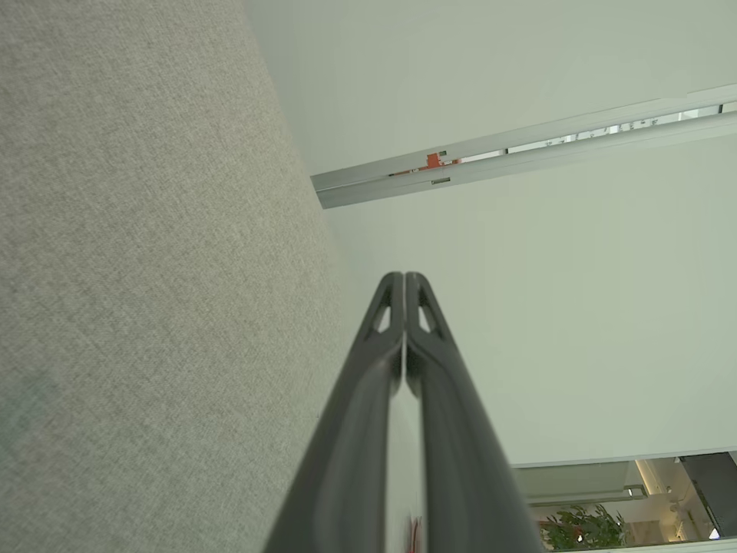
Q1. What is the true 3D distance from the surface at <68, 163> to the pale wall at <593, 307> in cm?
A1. 91.5 centimetres.

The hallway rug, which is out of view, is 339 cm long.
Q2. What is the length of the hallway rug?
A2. 339 cm

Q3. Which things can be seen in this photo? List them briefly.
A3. Gripper fingers, grey woven fabric surface, pale panels, leafy plant

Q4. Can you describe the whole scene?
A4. The dark fingers of a gripper point into the view from the bottom, in front of a grey fabric-like surface on the left. Large pale panels fill the right side, split by a narrow slot with a bit of orange-red showing. At the bottom right, an opening shows green leaves and part of an indoor space.

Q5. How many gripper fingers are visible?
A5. Two

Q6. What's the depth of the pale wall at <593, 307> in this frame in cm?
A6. 81.1 centimetres.

